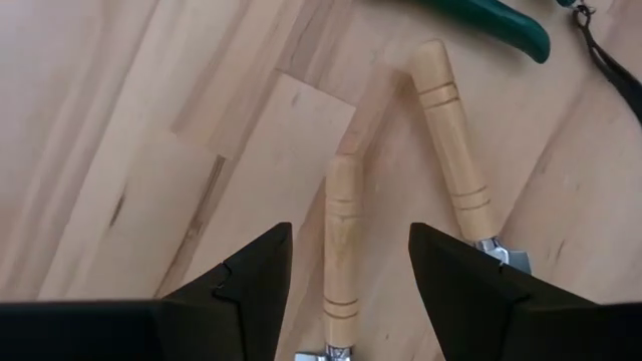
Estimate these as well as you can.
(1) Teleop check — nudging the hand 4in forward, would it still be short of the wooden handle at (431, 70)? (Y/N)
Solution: N
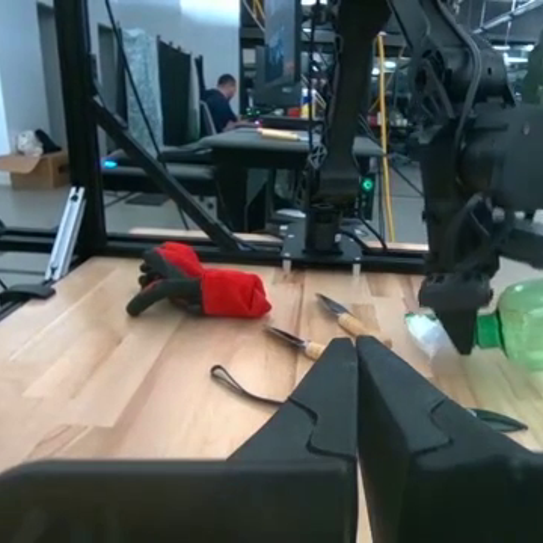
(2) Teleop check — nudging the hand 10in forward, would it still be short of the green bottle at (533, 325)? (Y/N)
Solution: Y
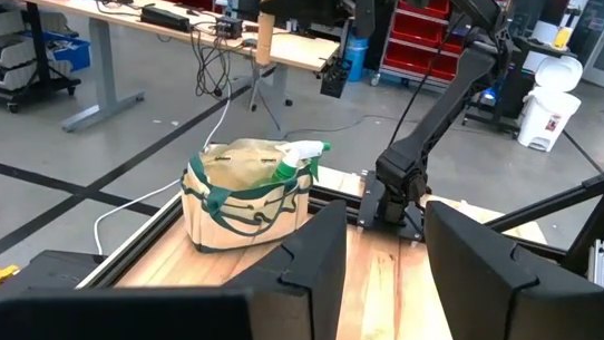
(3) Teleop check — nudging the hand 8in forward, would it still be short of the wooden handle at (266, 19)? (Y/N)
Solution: Y
